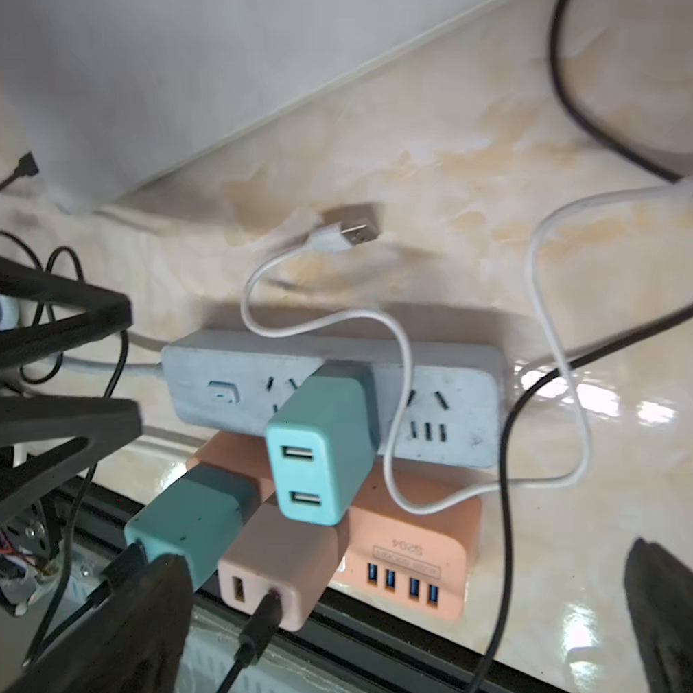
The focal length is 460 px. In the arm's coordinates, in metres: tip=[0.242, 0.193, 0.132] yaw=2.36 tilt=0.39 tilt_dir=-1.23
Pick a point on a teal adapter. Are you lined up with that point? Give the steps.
Teal adapter: pixel (322, 433)
Going straight down, the gripper lands at: (498, 379)
Error right in the image ≈ -0.052 m
Error up in the image ≈ -0.007 m
Image right, in the arm's axes = (cos(yaw), sin(yaw)) = (cos(2.36), sin(2.36)) = (-0.710, 0.704)
Image up, in the arm's axes = (-sin(yaw), cos(yaw)) = (-0.704, -0.710)
Move = error right × image right + error up × image up = -0.052 × (-0.710, 0.704) + (-0.007) × (-0.704, -0.710) = (0.042, -0.032) m
New position = tip + move = (0.242, 0.193) + (0.042, -0.032) = (0.284, 0.161) m
Length of the move = √(0.042² + (-0.032)²) = 0.053 m
Lined up (within 0.02 m)? 0.053 ≥ 0.02, so no
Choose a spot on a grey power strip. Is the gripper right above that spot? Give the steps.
Grey power strip: pixel (231, 373)
Going straight down, the gripper lands at: (498, 379)
Error right in the image ≈ -0.128 m
Error up in the image ≈ -0.014 m
Image right, in the arm's axes = (cos(yaw), sin(yaw)) = (cos(2.36), sin(2.36)) = (-0.710, 0.704)
Image up, in the arm's axes = (-sin(yaw), cos(yaw)) = (-0.704, -0.710)
Move = error right × image right + error up × image up = -0.128 × (-0.710, 0.704) + (-0.014) × (-0.704, -0.710) = (0.101, -0.080) m
New position = tip + move = (0.242, 0.193) + (0.101, -0.080) = (0.343, 0.113) m
Length of the move = √(0.101² + (-0.080)²) = 0.129 m
Lined up (within 0.02 m)? 0.129 ≥ 0.02, so no
